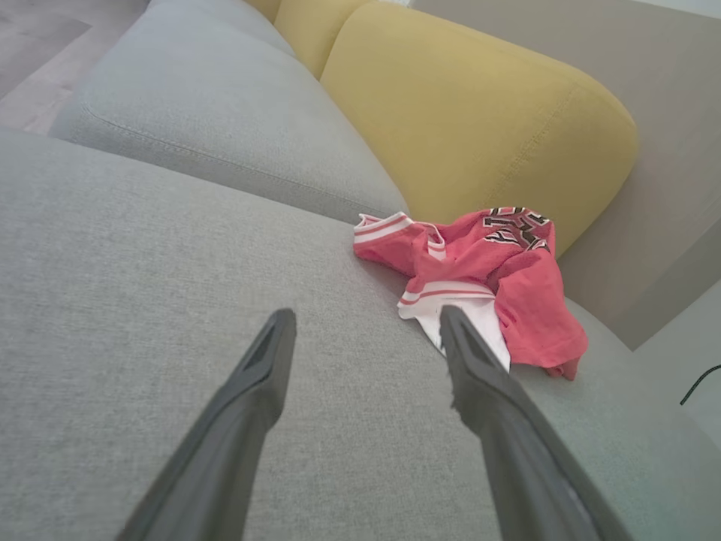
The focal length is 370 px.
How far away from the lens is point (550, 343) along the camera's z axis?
32.1 cm

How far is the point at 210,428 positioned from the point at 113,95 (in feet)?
1.836

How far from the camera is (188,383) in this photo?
0.175m

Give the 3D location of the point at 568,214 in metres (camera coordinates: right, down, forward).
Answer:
(0.392, -0.106, 0.689)

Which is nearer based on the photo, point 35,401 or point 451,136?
point 35,401

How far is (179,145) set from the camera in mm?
476

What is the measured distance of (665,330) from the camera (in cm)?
83.1

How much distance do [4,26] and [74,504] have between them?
6.327ft

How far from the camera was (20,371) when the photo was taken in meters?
0.146

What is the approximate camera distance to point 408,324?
0.299 meters

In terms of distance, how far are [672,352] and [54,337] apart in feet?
3.574

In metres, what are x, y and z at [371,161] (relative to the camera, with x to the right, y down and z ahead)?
(0.023, -0.223, 0.762)

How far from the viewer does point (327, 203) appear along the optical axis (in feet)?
1.914

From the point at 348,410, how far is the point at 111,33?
2.329m

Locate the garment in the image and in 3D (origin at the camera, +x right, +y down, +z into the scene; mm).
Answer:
(485, 270), at (119, 0, 347)

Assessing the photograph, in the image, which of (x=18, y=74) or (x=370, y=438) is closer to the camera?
(x=370, y=438)

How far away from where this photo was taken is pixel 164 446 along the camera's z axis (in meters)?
0.150

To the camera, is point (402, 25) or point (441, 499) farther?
point (402, 25)
